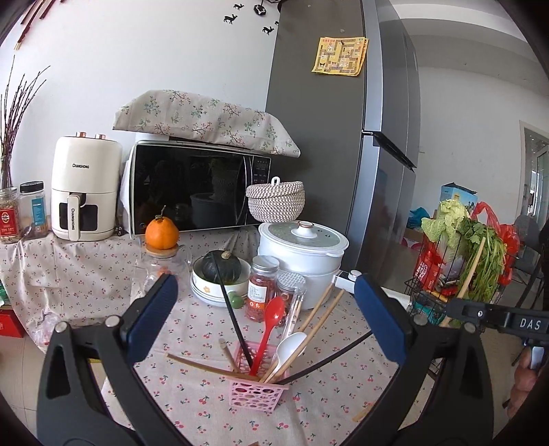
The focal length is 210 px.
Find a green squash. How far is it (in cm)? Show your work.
Pixel: (229, 265)
Edges: (201, 264), (241, 269)
Apparent span = sqrt((241 - 201)^2 + (269 - 264)^2) = 40 px
Real span ≈ 9.6 cm
Distance = focal length * real span / apparent span = 210 * 9.6 / 40 = 50.4 cm
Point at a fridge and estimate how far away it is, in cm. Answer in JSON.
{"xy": [353, 129], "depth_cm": 64.8}
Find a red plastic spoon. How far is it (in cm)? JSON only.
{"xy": [275, 310], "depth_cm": 27.4}
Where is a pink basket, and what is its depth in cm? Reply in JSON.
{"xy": [252, 395], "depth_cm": 20.8}
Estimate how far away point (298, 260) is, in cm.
44.1
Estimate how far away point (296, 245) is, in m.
0.447
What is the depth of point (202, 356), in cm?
31.2
